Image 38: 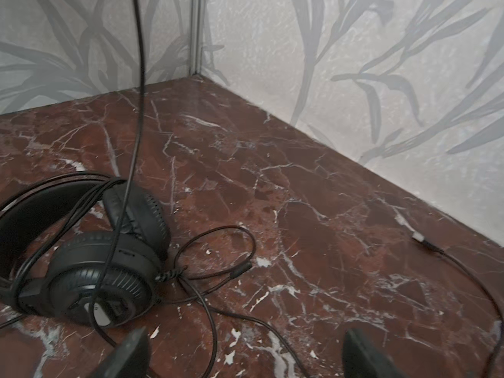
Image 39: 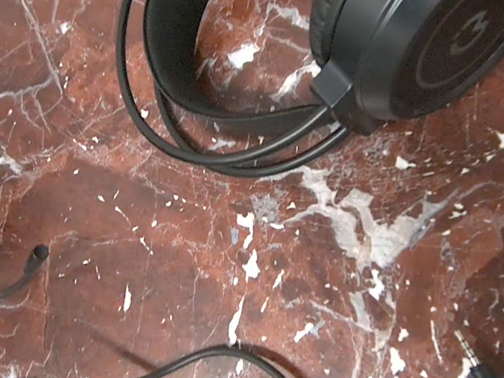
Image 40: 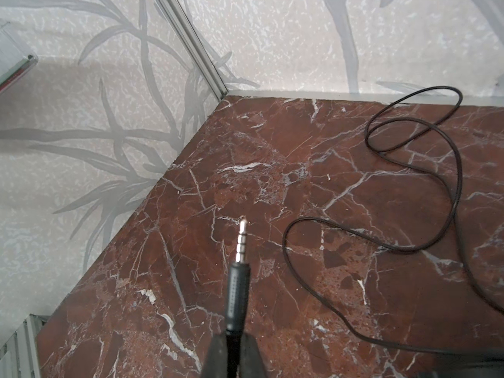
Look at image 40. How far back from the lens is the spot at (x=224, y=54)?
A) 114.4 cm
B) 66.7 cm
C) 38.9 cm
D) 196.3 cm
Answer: B)
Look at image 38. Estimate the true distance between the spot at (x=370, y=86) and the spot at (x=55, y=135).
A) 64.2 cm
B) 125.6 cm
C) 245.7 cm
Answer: A)
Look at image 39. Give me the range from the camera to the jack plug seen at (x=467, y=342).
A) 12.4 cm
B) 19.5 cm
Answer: B)
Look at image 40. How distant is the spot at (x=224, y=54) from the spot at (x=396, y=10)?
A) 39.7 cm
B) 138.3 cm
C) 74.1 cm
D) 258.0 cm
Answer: A)
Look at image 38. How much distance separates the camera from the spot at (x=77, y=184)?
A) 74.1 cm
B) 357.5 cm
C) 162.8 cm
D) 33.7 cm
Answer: D)
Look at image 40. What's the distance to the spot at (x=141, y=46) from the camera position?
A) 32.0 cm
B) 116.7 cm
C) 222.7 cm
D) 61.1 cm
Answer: D)
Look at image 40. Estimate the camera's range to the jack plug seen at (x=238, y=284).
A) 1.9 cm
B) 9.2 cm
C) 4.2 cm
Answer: B)
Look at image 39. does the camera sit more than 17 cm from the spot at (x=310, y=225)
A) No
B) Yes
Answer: B)
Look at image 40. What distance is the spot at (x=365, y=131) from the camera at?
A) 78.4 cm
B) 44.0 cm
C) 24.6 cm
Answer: B)
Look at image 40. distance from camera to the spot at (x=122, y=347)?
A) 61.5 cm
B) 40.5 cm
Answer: B)
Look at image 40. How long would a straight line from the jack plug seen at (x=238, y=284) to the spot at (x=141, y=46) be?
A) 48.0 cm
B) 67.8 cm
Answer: B)
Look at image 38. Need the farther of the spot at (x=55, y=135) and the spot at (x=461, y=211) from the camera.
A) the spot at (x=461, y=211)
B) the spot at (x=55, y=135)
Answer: A)
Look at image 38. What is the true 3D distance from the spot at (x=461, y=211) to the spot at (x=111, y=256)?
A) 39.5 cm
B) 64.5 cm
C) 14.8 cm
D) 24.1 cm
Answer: B)
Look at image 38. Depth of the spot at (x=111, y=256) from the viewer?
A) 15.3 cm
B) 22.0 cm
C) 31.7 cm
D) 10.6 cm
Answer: B)
